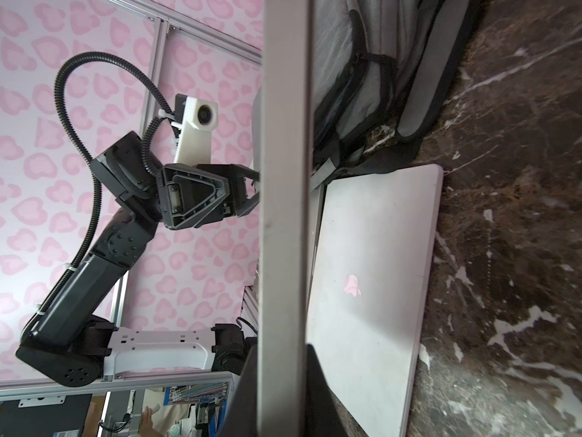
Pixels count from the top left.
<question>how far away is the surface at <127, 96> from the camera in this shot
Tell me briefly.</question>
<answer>The surface at <127, 96> lies at roughly 68.7 centimetres from the camera.</answer>
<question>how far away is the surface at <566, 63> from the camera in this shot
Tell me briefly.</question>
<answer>The surface at <566, 63> lies at roughly 20.3 centimetres from the camera.</answer>
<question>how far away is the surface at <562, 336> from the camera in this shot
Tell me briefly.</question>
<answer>The surface at <562, 336> lies at roughly 18.2 centimetres from the camera.</answer>
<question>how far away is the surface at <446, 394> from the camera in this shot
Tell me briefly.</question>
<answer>The surface at <446, 394> lies at roughly 24.2 centimetres from the camera.</answer>
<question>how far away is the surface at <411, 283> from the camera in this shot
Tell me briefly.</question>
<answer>The surface at <411, 283> lies at roughly 28.4 centimetres from the camera.</answer>
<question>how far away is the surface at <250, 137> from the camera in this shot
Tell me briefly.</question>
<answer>The surface at <250, 137> lies at roughly 84.4 centimetres from the camera.</answer>
